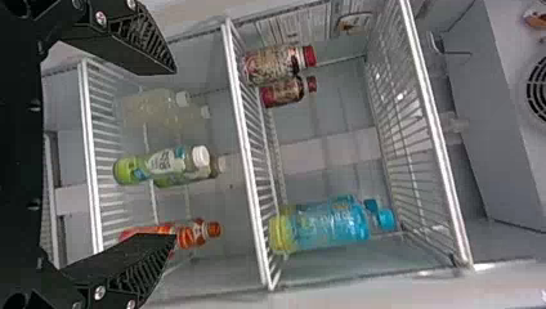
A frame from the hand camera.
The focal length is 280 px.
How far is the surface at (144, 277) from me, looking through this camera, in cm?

approximately 13 cm

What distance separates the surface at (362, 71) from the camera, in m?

approximately 0.77 m

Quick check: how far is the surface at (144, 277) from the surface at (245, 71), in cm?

approximately 41 cm

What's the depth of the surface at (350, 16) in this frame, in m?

approximately 0.54 m

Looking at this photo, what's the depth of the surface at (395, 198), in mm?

approximately 697 mm

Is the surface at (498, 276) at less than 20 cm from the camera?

no

